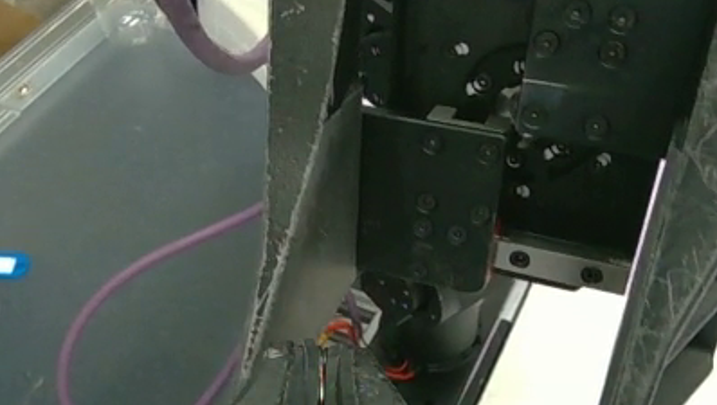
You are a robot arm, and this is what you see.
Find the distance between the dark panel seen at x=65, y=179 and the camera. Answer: The dark panel seen at x=65, y=179 has a depth from the camera of 67.7 cm.
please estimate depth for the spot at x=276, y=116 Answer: The distance from the camera to the spot at x=276, y=116 is 18.2 cm.
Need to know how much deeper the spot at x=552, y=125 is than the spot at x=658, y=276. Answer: The extra depth of the spot at x=552, y=125 over the spot at x=658, y=276 is 3.8 cm.
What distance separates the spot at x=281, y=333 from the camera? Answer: The z-distance from the camera to the spot at x=281, y=333 is 17.4 cm.
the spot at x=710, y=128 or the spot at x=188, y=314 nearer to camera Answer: In the comparison between the spot at x=710, y=128 and the spot at x=188, y=314, the closer to the camera is the spot at x=710, y=128.
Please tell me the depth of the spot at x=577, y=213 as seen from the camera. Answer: Relative to the camera, the spot at x=577, y=213 sits at a depth of 21.5 cm.
